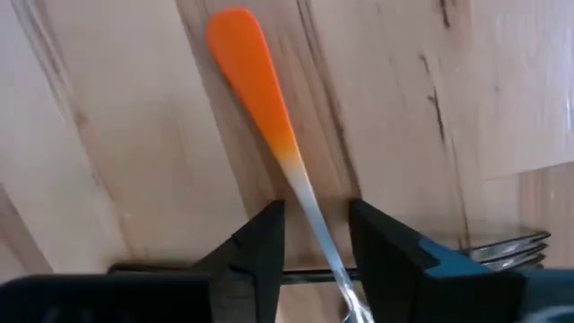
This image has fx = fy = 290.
Prompt: How far are the fingers' ends from the orange-handled fork at (260, 99)? Measure in centimeters. No need to be exact. Number only.
Response: 5

